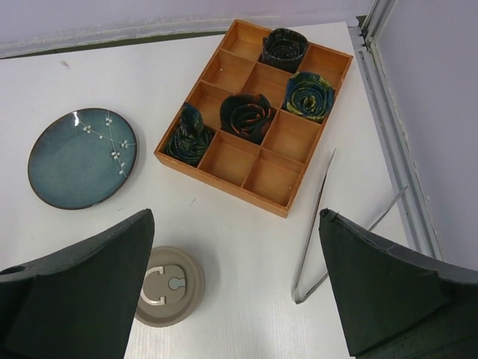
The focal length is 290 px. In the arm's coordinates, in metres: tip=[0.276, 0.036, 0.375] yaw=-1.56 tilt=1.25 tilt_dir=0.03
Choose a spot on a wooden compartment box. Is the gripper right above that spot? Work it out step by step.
Wooden compartment box: at (224, 170)
Spot straight below the gripper: (252, 265)
Gap right in the image ≈ -0.049 m
Gap up in the image ≈ 0.171 m
Image right, in the arm's axes = (cos(yaw), sin(yaw)) = (cos(-1.56), sin(-1.56)) = (0.011, -1.000)
Image up, in the arm's axes = (-sin(yaw), cos(yaw)) = (1.000, 0.011)
Move = gap right × image right + gap up × image up = -0.049 × (0.011, -1.000) + 0.171 × (1.000, 0.011) = (0.170, 0.051) m
Goal = tip + move = (0.276, 0.036) + (0.170, 0.051) = (0.446, 0.087) m
Distance to move = √(0.170² + 0.051²) = 0.177 m
Lined up (within 0.02 m)? 0.177 ≥ 0.02, so no
